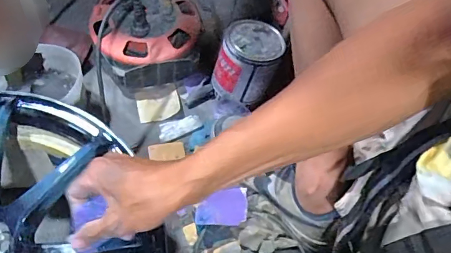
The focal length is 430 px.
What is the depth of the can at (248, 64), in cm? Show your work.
Edge pixels: (262, 21), (234, 103)
Real size ≈ 15.3 cm
Size in pixels = √((262 - 234)² + (103 - 21)²) = 87 px
Depth = focal length · real size / size in pixels = 430 · 15.3 / 87 = 75.6 cm
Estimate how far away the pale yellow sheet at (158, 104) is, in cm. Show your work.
Edge pixels: (137, 113), (180, 102)
Real size ≈ 8.1 cm
Size in pixels = √((180 - 137)² + (113 - 102)²) = 44 px
Depth = focal length · real size / size in pixels = 430 · 8.1 / 44 = 79.2 cm
